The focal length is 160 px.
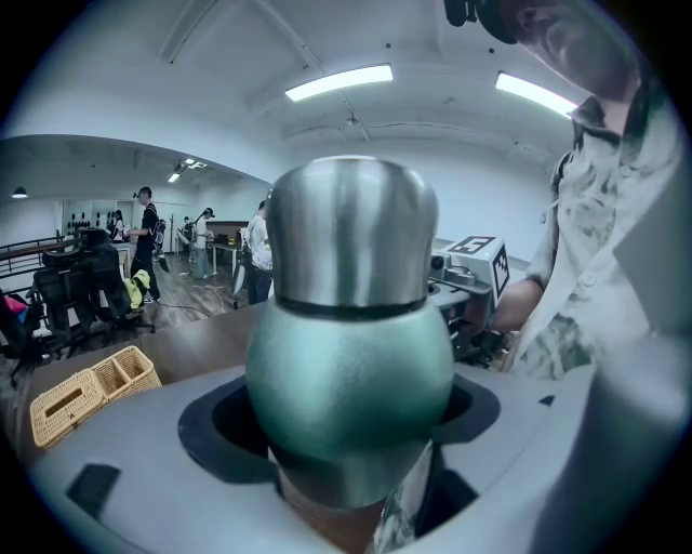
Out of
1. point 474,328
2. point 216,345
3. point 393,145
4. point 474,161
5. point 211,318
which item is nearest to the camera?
point 474,328

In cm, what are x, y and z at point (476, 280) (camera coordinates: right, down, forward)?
(14.8, 0.4, 15.5)

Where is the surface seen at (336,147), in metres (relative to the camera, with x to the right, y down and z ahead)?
(-0.148, -2.344, 2.485)

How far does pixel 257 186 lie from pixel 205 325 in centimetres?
354.9

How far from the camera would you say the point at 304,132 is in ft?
7.47

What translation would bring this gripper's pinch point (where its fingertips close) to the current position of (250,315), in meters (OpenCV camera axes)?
(-0.442, 0.120, 0.568)

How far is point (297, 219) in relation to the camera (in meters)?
0.06

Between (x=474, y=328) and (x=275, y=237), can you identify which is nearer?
(x=275, y=237)

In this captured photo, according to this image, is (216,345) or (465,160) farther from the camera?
(465,160)

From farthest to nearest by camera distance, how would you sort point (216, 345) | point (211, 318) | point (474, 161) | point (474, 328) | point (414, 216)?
point (474, 161)
point (211, 318)
point (216, 345)
point (474, 328)
point (414, 216)

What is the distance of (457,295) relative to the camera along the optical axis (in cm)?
14.3

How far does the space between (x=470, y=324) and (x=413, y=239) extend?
171mm

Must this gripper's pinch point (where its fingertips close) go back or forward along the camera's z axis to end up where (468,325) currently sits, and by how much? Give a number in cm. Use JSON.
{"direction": "forward", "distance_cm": 5.4}

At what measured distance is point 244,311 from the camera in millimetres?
707

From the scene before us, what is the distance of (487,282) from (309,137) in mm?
3528

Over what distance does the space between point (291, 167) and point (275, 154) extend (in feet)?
1.46

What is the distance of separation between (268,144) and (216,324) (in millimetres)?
3256

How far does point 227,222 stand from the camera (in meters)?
3.44

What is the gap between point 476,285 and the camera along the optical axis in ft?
0.49

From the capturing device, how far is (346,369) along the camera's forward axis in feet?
0.17

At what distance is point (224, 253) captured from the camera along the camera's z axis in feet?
11.84

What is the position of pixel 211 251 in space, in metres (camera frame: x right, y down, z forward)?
(-3.400, -0.663, 3.453)

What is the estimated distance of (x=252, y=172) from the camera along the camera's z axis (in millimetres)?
2284

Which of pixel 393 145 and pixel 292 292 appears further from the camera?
pixel 393 145

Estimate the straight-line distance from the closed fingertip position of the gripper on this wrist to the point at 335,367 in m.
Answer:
0.07

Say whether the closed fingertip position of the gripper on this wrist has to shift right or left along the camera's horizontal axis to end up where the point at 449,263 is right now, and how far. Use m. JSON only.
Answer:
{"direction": "right", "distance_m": 0.122}

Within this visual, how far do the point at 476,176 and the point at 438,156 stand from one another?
2.145ft
